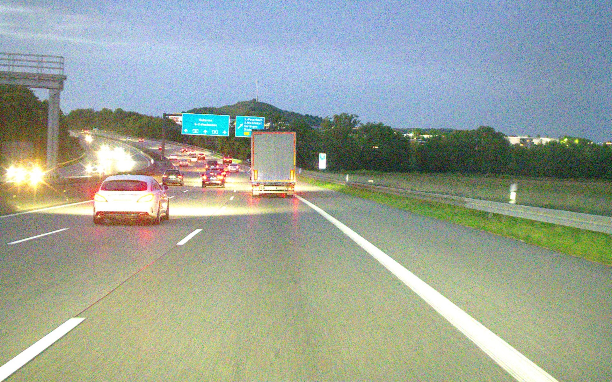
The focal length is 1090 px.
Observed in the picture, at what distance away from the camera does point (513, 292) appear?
13.9m

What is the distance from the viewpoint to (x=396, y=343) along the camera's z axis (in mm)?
9626

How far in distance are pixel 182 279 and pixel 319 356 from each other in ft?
21.3

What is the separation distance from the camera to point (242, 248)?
2117cm

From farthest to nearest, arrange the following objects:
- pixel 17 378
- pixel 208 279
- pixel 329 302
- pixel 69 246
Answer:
pixel 69 246 > pixel 208 279 > pixel 329 302 > pixel 17 378

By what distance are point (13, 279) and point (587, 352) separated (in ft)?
28.1

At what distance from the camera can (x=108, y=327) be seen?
1055cm

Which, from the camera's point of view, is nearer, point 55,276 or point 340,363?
point 340,363

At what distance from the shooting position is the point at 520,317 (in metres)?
11.5

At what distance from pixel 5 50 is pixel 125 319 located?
1936 inches

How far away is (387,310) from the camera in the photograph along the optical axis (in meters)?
11.9

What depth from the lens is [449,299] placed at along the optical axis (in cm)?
1301

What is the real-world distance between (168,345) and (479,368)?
2.80 m

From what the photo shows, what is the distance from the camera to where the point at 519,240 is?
2412 centimetres

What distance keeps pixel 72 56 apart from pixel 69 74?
3.55 ft

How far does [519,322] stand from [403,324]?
124 centimetres

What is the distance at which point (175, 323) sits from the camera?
10.9m

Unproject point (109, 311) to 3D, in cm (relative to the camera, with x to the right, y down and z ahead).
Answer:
(-209, 132, 1171)

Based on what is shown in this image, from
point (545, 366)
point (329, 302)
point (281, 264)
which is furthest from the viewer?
point (281, 264)

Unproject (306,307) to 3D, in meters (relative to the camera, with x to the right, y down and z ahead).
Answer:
(0.03, 1.34, 12.17)

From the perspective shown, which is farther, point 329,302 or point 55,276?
point 55,276

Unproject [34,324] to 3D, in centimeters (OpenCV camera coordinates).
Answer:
(-263, 134, 1068)

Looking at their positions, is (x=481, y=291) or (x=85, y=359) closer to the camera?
(x=85, y=359)
